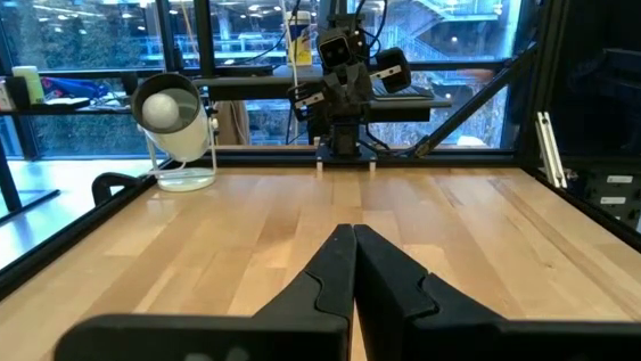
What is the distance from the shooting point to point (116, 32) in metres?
2.95

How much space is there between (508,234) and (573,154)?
402 millimetres

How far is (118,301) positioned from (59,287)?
7.9 cm

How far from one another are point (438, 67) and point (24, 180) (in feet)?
12.17

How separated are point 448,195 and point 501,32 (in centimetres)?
231.2

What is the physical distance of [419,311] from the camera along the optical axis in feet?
0.20

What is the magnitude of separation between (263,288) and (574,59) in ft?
2.41

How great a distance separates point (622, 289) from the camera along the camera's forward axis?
380 mm

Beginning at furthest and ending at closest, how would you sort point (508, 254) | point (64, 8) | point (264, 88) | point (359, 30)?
point (64, 8), point (264, 88), point (359, 30), point (508, 254)

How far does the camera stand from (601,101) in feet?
2.42

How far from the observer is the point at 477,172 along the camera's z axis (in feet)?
2.37

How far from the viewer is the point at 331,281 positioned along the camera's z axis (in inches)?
2.73

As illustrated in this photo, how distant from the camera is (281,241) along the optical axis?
0.48 m

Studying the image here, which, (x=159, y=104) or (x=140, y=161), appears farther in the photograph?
(x=140, y=161)

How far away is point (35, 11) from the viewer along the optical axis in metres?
2.90

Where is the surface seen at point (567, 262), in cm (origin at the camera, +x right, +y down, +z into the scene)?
(28.4, 9.4, 42.7)

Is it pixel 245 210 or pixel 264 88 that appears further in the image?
pixel 264 88

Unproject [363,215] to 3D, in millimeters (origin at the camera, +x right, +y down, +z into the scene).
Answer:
(63, 52, 547)

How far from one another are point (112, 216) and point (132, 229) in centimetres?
6.3

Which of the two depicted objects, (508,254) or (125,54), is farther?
(125,54)

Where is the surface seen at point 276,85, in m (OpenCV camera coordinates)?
(-0.136, -0.288, 1.117)

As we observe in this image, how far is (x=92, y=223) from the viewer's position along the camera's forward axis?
516 mm

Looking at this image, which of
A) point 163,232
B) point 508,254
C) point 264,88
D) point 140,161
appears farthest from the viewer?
point 140,161
